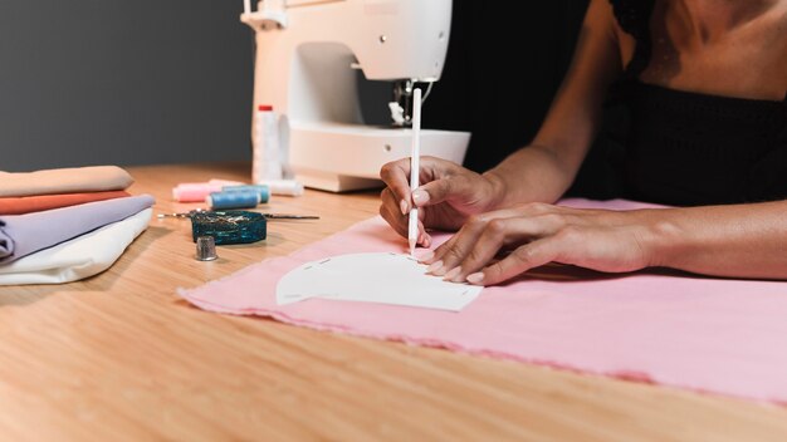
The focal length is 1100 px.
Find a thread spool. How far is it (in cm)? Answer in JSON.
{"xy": [233, 200], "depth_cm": 107.8}
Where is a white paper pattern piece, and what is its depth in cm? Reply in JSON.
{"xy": [375, 283], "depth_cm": 78.0}
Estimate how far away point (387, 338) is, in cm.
68.6
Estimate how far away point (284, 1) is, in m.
1.263
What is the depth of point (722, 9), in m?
1.039
